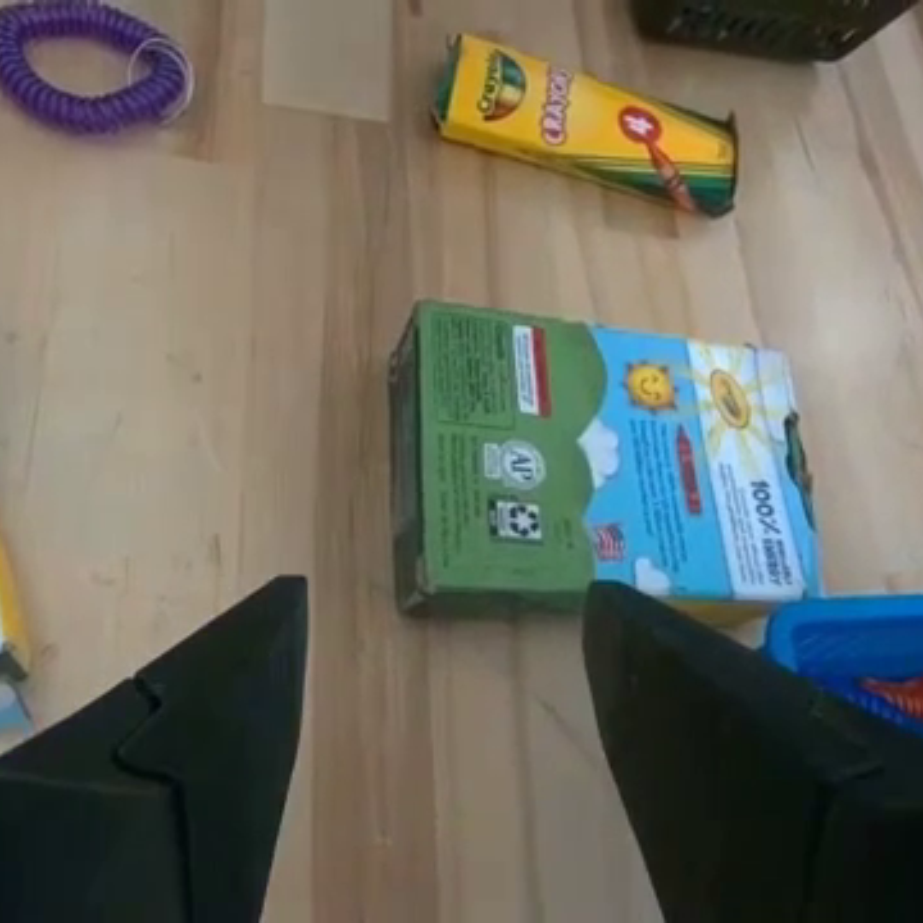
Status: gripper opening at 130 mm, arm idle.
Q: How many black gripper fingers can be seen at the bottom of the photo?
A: There are two black gripper fingers.
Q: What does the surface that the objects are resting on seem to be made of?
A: Light-coloured wood
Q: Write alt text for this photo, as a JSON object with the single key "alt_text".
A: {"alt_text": "A robot gripper above a wooden table with Crayola boxes, a purple coil and a blue basket"}
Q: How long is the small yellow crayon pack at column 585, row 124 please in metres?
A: 0.100 m
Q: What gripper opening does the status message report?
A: The reported gripper opening is 130 mm.
